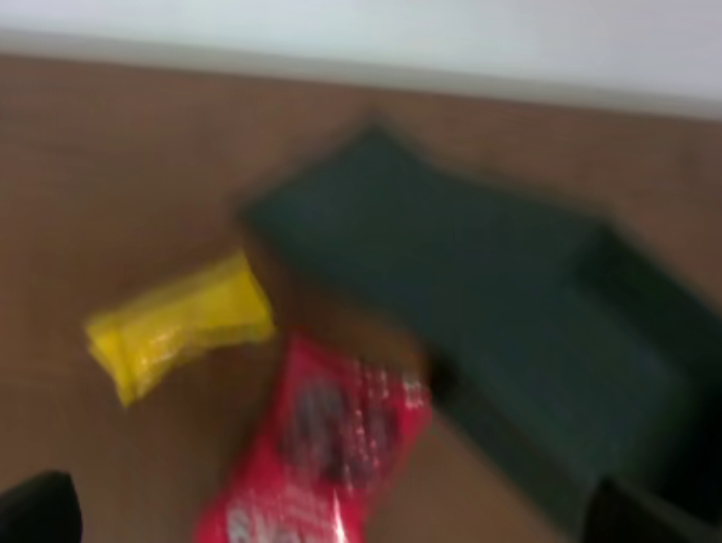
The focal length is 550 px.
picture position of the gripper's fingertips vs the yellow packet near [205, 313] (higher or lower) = lower
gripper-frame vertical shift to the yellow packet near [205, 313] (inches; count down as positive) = 4.3
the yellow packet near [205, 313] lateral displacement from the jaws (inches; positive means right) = -3.5
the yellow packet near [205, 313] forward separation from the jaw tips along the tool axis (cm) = 28.6
